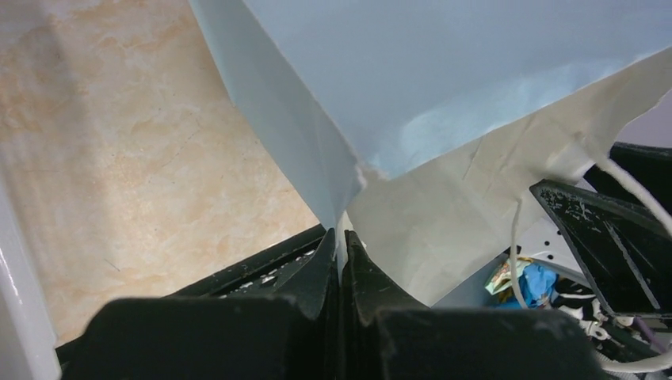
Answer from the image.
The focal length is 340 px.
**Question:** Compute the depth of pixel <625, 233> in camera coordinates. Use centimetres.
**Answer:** 16.5 cm.

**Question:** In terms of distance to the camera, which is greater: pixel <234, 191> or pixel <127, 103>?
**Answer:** Pixel <234, 191>.

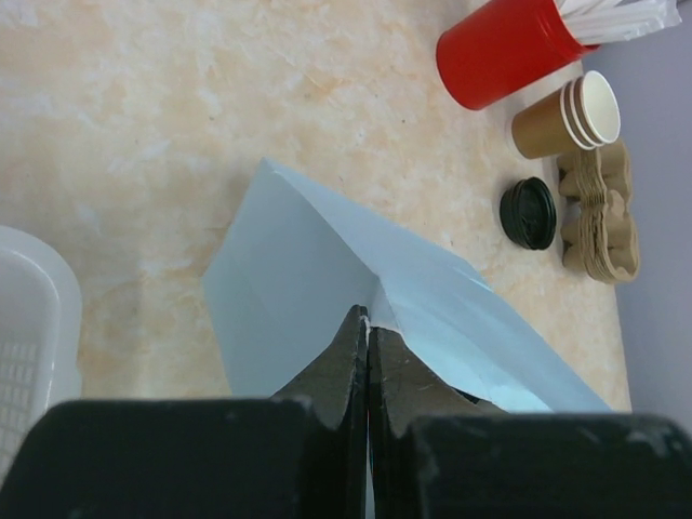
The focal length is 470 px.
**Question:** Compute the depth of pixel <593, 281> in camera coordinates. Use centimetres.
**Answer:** 69.8 cm.

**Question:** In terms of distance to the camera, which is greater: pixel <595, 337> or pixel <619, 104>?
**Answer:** Pixel <619, 104>.

